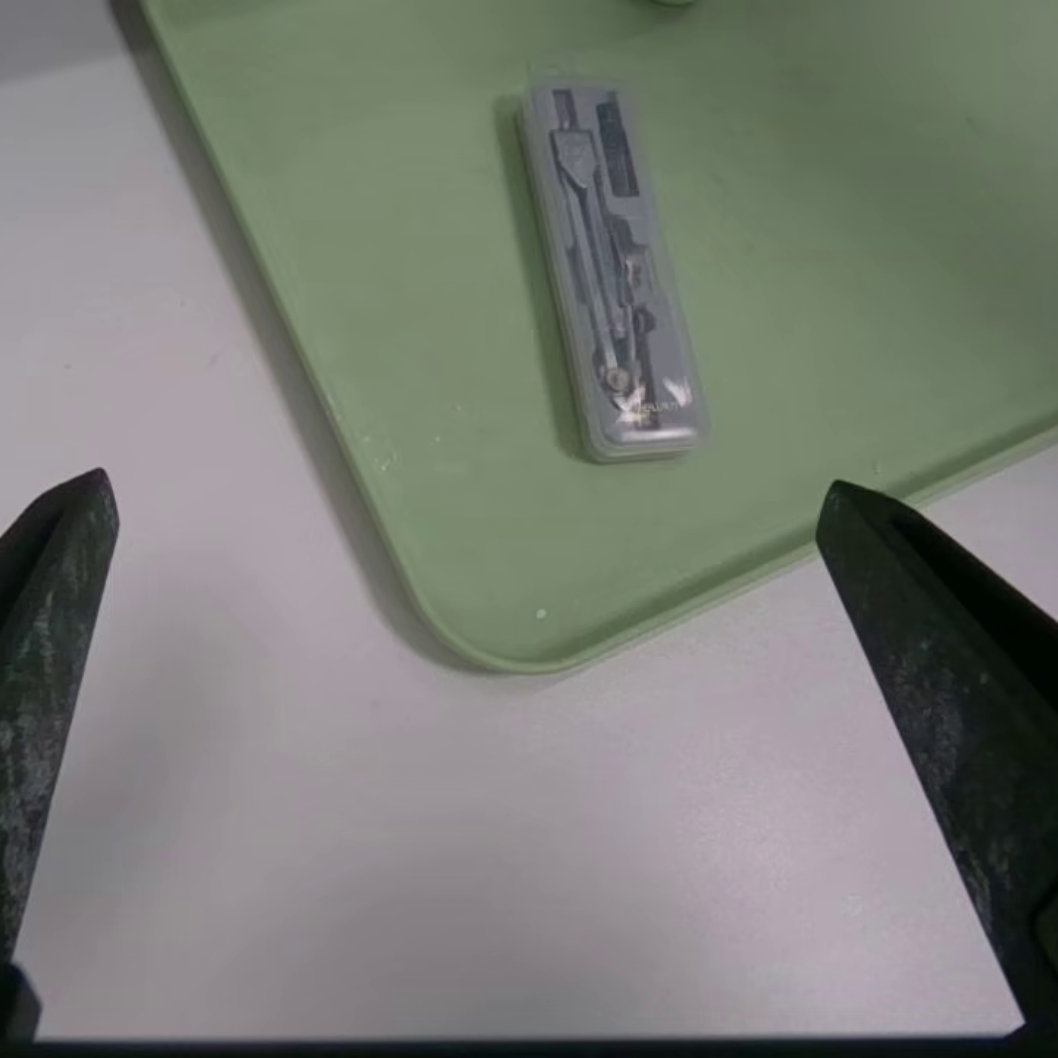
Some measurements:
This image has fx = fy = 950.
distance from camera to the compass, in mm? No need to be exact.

It's 280 millimeters away.

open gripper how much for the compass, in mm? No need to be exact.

The compass: about 37 millimeters.

